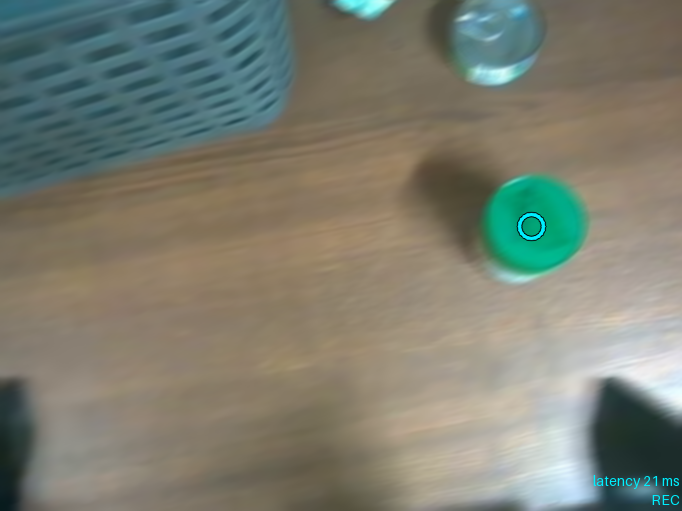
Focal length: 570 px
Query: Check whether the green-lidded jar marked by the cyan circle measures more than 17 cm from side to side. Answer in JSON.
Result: {"result": false}
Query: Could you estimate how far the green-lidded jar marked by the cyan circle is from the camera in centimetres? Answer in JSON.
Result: {"result_cm": 38.7}
